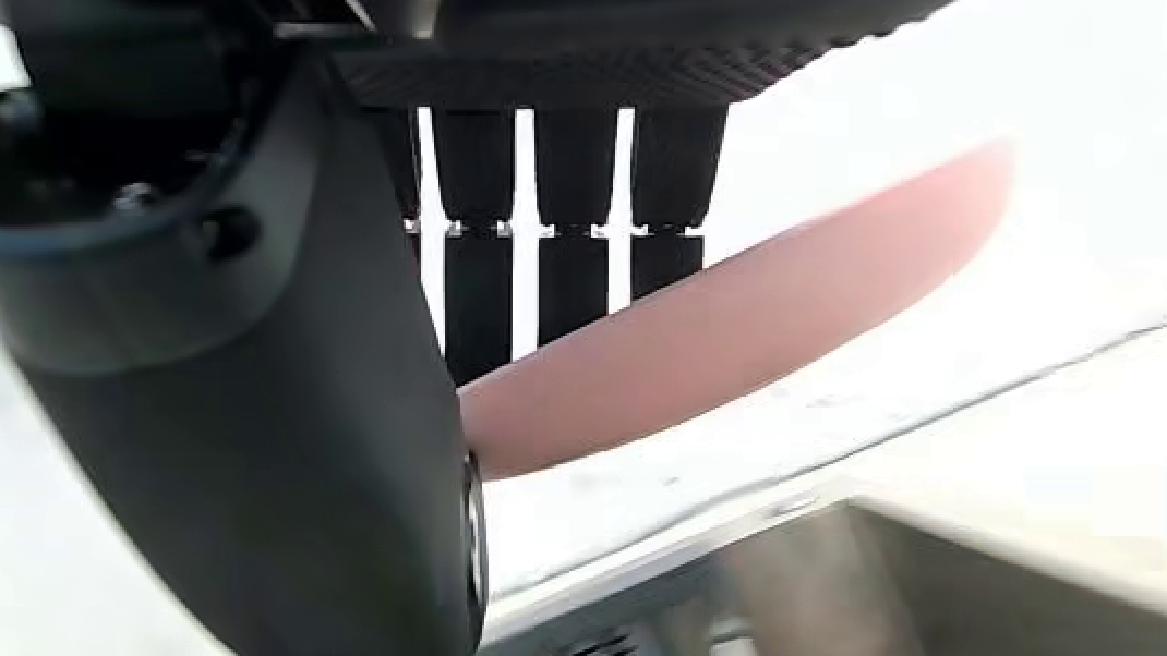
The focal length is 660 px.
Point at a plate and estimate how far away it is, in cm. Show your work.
Pixel: (753, 312)
Opposite edges: (720, 262), (775, 378)
Size in pixels = √((775 - 720)² + (378 - 262)²) = 128 px
Physical size ≈ 1.9 cm
Depth = focal length · physical size / size in pixels = 660 · 1.9 / 128 = 9.8 cm
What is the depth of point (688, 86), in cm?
7.4
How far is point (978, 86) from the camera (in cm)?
53.1
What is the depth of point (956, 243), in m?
0.094
